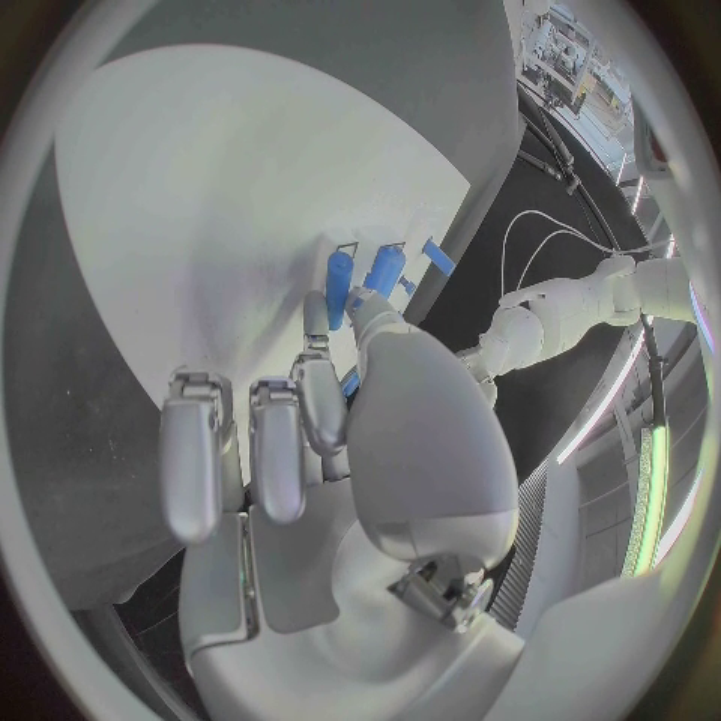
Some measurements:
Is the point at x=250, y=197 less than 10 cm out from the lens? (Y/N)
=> Y
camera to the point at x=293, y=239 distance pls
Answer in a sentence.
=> The camera is 9.5 cm from the point at x=293, y=239.
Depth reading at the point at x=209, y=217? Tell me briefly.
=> 5.6 cm from the camera.
